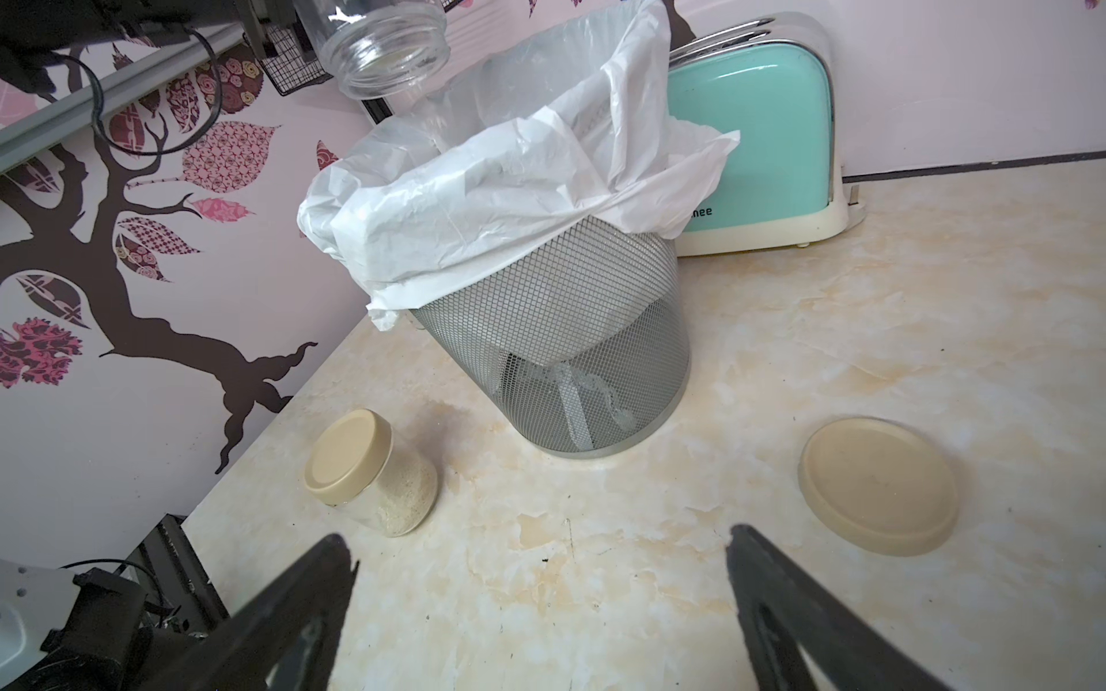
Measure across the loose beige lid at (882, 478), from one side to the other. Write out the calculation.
True size ~ 8.8 cm
Edge pixels: (850, 542), (909, 429)
Apparent size = sqrt((909 - 850)**2 + (542 - 429)**2) = 127 px
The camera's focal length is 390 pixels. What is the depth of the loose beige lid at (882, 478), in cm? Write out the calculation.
Depth = focal length * true size / apparent size = 390 * 8.8 / 127 = 27.0 cm
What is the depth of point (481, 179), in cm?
17.5
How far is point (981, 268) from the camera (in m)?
0.345
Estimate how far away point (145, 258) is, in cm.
57.5
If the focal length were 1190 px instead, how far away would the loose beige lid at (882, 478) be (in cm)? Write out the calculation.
Depth = focal length * true size / apparent size = 1190 * 8.8 / 127 = 82.5 cm
